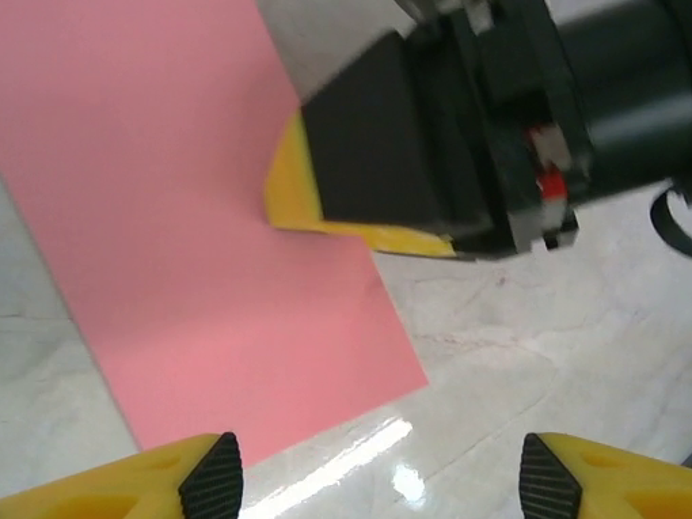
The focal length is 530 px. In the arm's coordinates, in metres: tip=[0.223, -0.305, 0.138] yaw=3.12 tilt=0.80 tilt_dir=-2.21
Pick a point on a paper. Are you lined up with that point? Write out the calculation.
Paper: at (152, 204)
Spot straight below the gripper: (207, 405)
Gap right in the image: about -0.024 m
Gap up in the image: about 0.073 m
Image right, in the arm's axes = (cos(yaw), sin(yaw)) = (cos(3.12), sin(3.12)) = (-1.000, 0.022)
Image up, in the arm's axes = (-sin(yaw), cos(yaw)) = (-0.022, -1.000)
Move = gap right * image right + gap up * image up = -0.024 * (-1.000, 0.022) + 0.073 * (-0.022, -1.000) = (0.022, -0.074) m
Goal = tip + move = (0.223, -0.305) + (0.022, -0.074) = (0.245, -0.379) m
Distance to move = sqrt(0.022^2 + (-0.074)^2) = 0.077 m
Lined up (within 0.02 m)? 0.077 >= 0.02, so no
